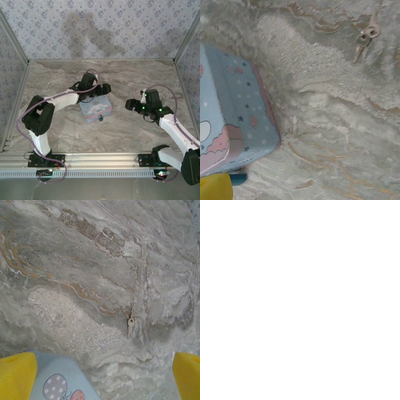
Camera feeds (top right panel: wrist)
Laterally, the tin located at (203,119) lies away from the gripper tips by 11.1 centimeters to the left.
The remaining forward travel before the fingers are even with the teal glint located at (239,176) is 12.8 centimeters.
Horizontally, the teal glint located at (239,176) is offset from the gripper to the left.
